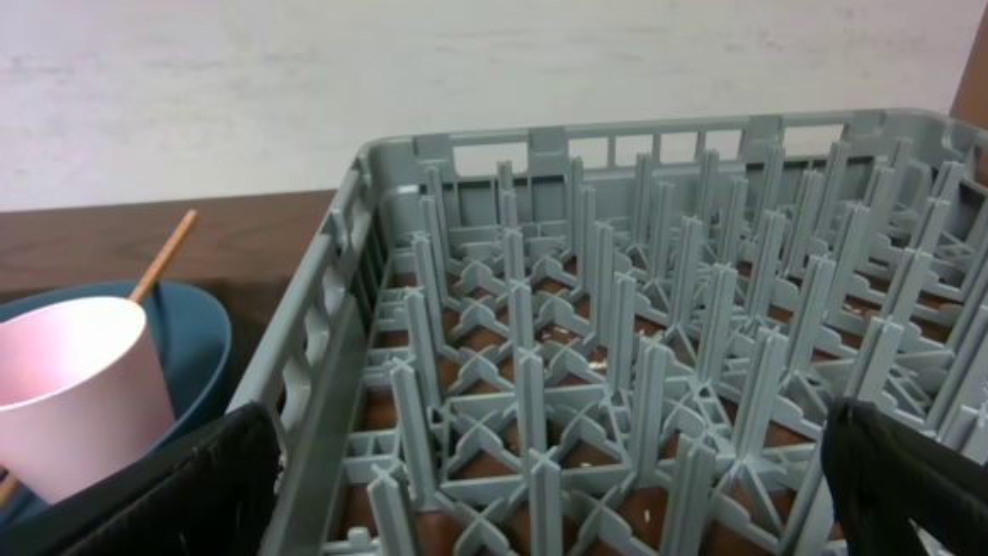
Query: Tell me whether the jaws would still fall short of the cup once pushed 16 cm along their axis. Format: JSON
Result: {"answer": false}
Query: To center the gripper on the cup, go left or right? Format: JSON
Result: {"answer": "left"}
